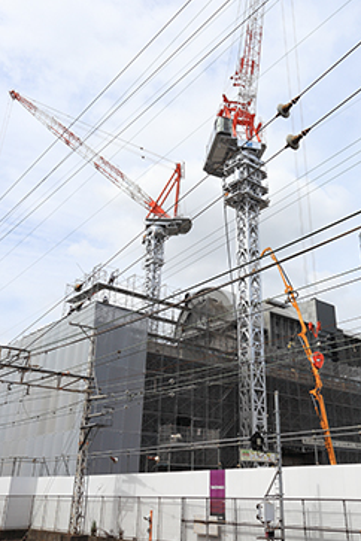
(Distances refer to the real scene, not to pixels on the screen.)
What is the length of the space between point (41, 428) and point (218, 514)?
24.9m

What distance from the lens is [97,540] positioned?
1065 inches

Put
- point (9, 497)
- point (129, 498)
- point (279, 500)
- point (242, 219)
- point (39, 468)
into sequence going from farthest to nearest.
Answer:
point (242, 219)
point (39, 468)
point (9, 497)
point (129, 498)
point (279, 500)

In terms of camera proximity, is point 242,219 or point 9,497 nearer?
point 9,497

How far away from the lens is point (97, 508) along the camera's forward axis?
2941 centimetres

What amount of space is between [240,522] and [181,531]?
3.50 m

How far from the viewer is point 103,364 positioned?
40017mm

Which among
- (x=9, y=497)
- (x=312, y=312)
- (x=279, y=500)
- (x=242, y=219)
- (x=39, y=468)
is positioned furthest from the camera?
(x=312, y=312)

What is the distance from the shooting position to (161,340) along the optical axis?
45.9m

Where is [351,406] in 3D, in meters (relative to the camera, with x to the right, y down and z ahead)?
(19.84, 15.65, 59.50)

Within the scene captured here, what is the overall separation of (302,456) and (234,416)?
12.0m

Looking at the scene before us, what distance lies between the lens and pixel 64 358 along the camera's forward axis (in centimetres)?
4407

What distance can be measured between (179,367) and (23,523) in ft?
52.4

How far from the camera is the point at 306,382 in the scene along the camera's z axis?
55201 mm

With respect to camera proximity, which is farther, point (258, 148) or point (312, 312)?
point (312, 312)

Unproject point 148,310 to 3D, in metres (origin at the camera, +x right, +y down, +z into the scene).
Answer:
(-2.74, 3.48, 45.79)

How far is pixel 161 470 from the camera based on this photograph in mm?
41549

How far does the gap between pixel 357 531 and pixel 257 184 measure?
38.9 meters

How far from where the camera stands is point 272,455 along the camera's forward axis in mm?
41118

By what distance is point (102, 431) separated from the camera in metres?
37.8

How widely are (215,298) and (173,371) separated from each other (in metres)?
13.6

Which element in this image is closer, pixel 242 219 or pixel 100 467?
pixel 100 467

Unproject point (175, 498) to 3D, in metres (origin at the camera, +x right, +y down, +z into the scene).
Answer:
(-0.18, 10.36, 24.27)
